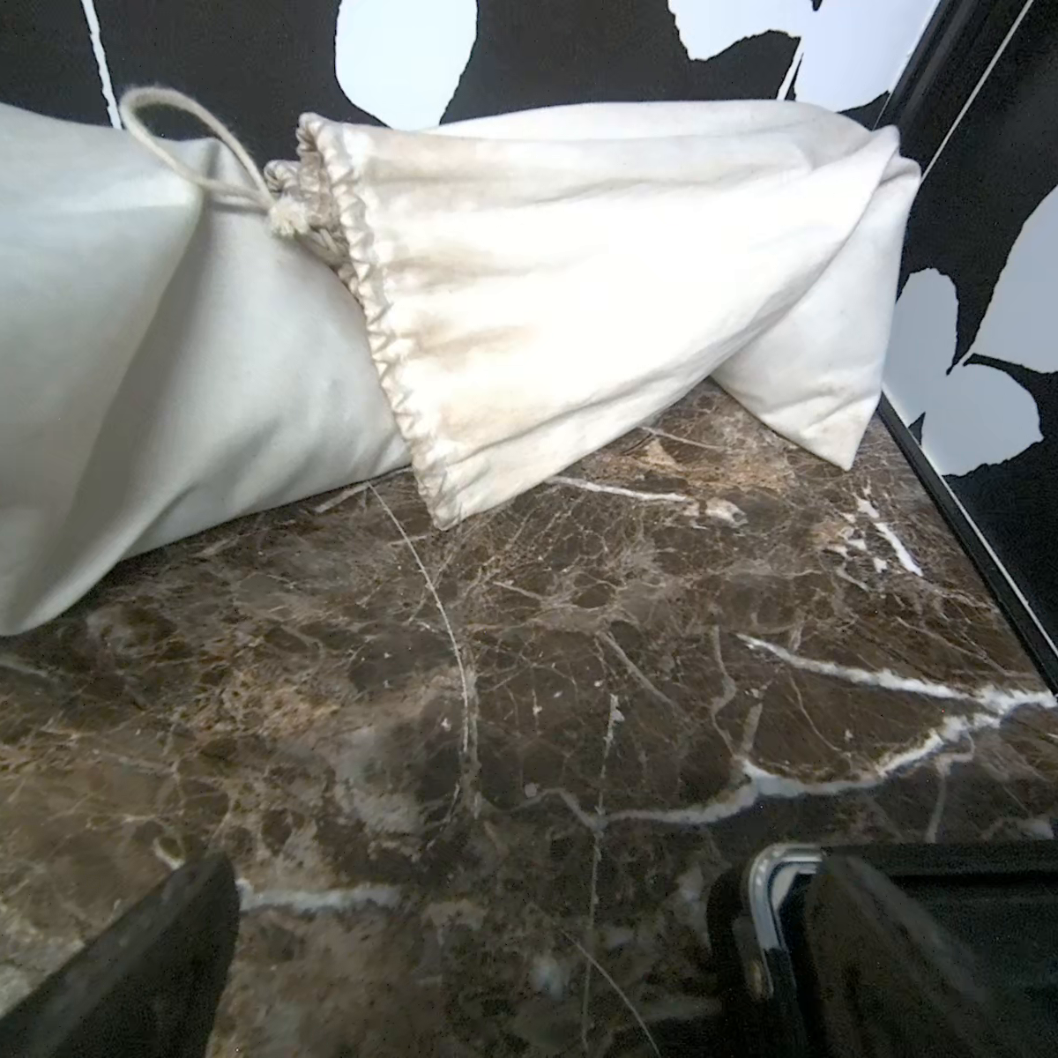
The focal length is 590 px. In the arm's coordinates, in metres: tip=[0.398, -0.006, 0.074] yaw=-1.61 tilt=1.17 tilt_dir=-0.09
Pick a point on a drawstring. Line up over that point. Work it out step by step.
Drawstring: at (286, 214)
Where the gripper would land: (485, 951)
Gap right in the picture ≈ -0.071 m
Gap up in the picture ≈ 0.154 m
Picture right, in the arm's axes = (cos(yaw), sin(yaw)) = (cos(-1.61), sin(-1.61)) = (-0.039, -0.999)
Picture up, in the arm's axes = (-sin(yaw), cos(yaw)) = (0.999, -0.039)
Move = gap right × picture right + gap up × picture up = -0.071 × (-0.039, -0.999) + 0.154 × (0.999, -0.039) = (0.157, 0.065) m
Goal = tip + move = (0.398, -0.006) + (0.157, 0.065) = (0.555, 0.059) m
Distance to move = √(0.157² + 0.065²) = 0.170 m
Lined up to begin with (within 0.02 m)? 0.170 ≥ 0.02, so no
